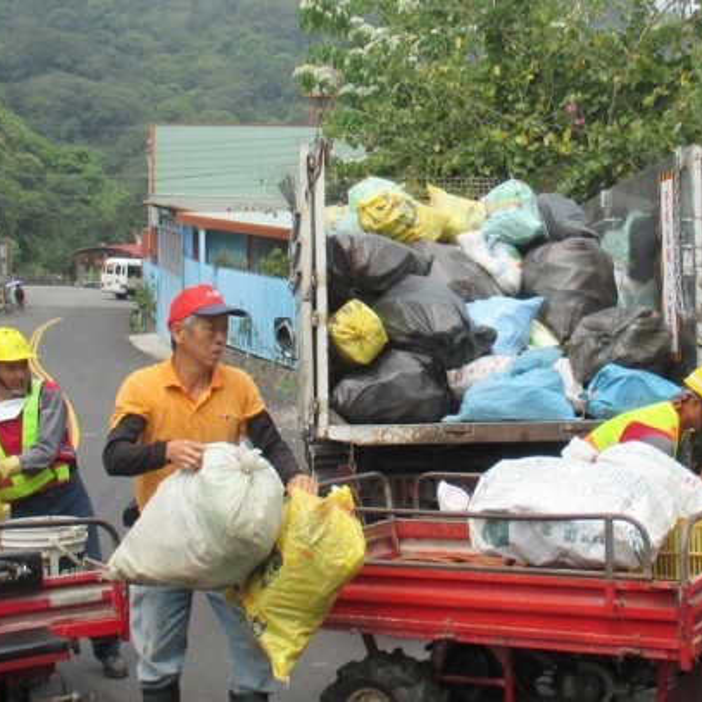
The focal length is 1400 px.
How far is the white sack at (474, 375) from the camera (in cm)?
795.3
